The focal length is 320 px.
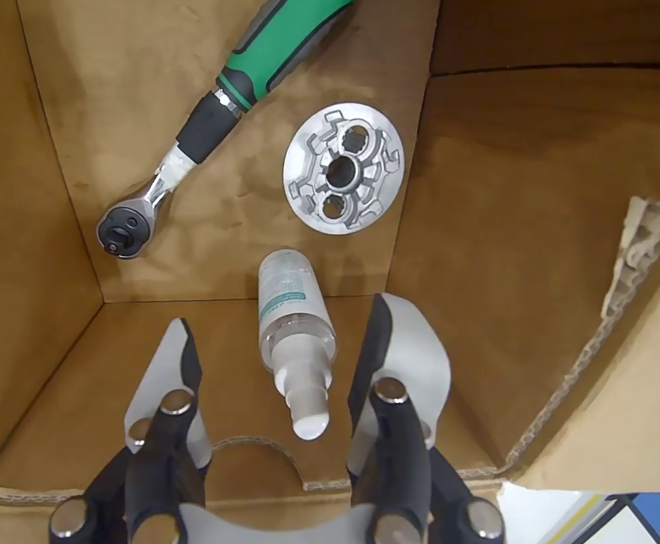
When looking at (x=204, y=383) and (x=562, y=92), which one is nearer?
(x=562, y=92)

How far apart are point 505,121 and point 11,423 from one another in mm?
256

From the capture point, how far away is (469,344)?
158 millimetres

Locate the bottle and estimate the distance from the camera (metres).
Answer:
[293,305], 0.157 metres

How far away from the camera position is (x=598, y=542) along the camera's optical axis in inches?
87.93

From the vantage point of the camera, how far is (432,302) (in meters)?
0.192

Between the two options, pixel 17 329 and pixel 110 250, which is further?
pixel 110 250

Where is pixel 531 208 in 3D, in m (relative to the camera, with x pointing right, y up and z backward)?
(0.075, 0.023, -0.128)

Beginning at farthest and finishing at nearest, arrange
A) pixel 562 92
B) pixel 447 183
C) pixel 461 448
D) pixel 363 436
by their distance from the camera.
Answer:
1. pixel 447 183
2. pixel 461 448
3. pixel 562 92
4. pixel 363 436

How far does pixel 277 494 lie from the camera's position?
118 mm

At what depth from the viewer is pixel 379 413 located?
79 mm

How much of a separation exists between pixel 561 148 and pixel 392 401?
0.103 meters

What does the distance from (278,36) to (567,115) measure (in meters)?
0.126

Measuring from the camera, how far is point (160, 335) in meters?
0.194

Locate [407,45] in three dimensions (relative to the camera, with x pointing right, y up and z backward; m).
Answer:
(0.043, 0.125, -0.188)

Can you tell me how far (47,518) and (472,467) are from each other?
174mm

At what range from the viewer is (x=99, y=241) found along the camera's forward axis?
0.183 m

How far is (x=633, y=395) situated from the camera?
102 mm
